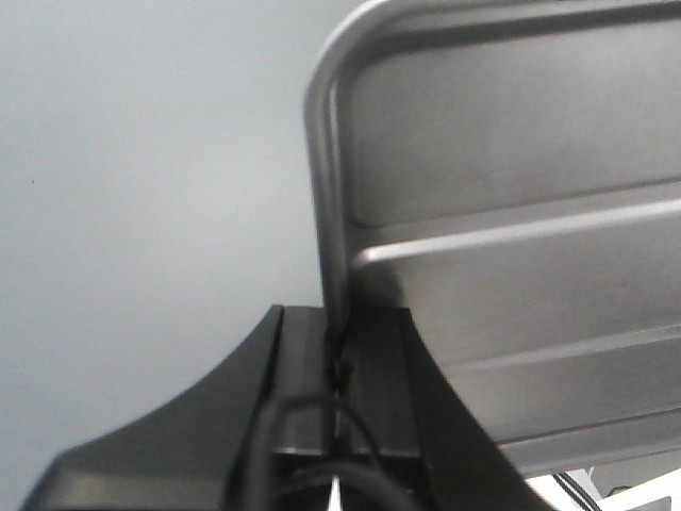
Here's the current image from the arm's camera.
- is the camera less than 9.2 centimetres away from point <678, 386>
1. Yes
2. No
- 2
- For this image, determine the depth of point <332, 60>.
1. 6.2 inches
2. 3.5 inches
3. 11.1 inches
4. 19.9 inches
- 2
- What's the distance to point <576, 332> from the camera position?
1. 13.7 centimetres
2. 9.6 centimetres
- 1
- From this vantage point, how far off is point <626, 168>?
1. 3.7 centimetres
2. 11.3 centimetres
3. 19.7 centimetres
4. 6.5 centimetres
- 2
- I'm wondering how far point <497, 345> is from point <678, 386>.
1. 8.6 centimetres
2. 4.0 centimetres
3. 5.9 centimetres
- 3
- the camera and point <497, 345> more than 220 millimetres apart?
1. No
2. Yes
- 1
